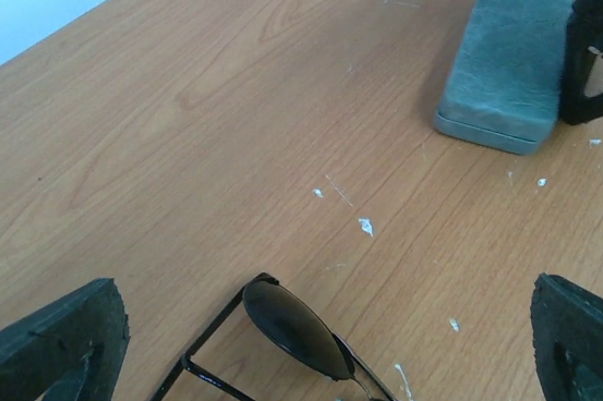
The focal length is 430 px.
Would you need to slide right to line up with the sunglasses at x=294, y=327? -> no
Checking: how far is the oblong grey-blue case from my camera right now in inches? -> 10.8
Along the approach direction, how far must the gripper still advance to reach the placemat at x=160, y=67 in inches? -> no placemat in this image
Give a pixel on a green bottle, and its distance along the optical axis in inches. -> not in the image
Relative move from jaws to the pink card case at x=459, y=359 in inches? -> not found
